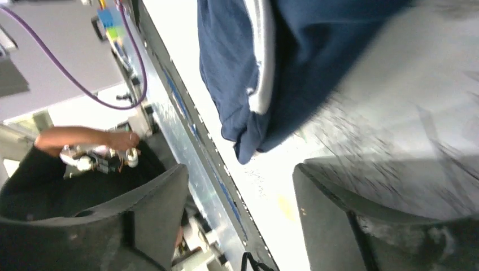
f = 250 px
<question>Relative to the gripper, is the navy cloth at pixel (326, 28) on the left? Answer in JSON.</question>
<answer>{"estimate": false}</answer>
